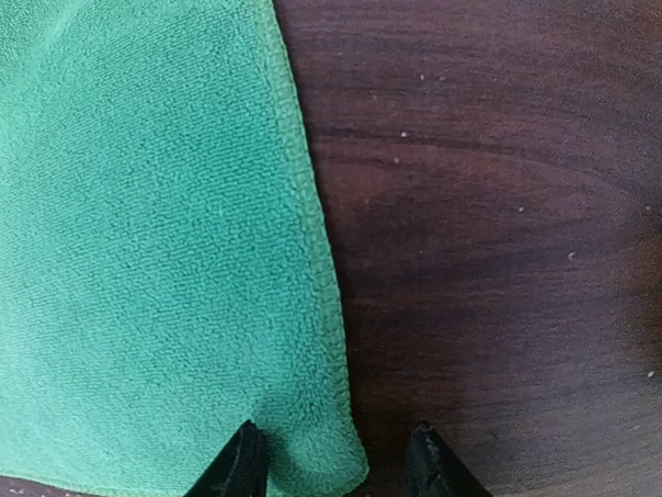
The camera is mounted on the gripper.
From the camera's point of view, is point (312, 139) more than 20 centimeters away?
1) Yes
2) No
2)
